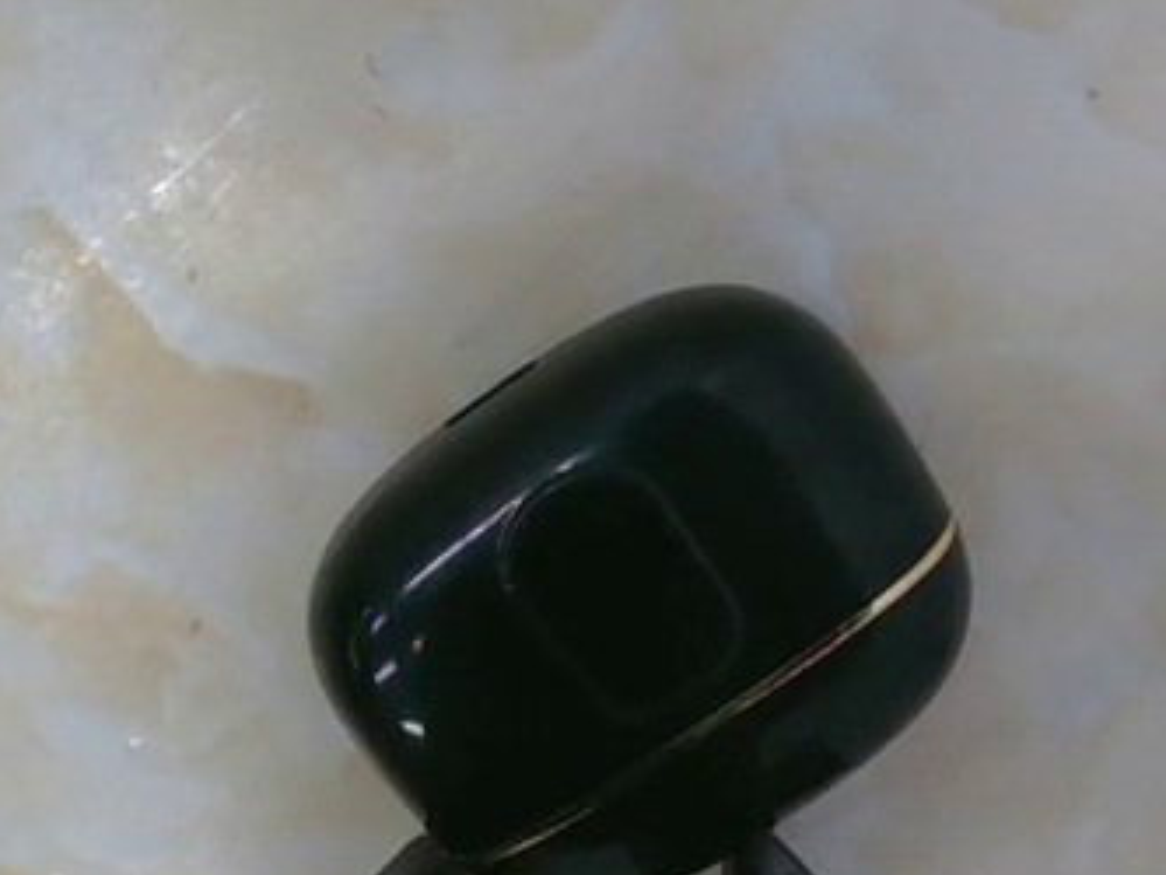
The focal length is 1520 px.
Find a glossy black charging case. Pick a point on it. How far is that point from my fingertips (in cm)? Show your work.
Where the fingertips would meet: at (594, 860), depth: about 14.9 cm
Glossy black charging case: at (639, 586), depth: about 12.2 cm
Forward = object depth - fingertip depth = 12.2 - 14.9 = -2.7 cm
Right of the fingertips: about 0.4 cm
Down from the fingertips: about -2.6 cm
Straight-line distance = sqrt(forward^2 + right^2 + down^2) = sqrt((-2.7)^2 + 0.4^2 + (-2.6)^2) = 3.8 cm
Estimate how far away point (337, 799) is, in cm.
14.8
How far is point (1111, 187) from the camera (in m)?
0.137
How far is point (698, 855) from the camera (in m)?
0.133
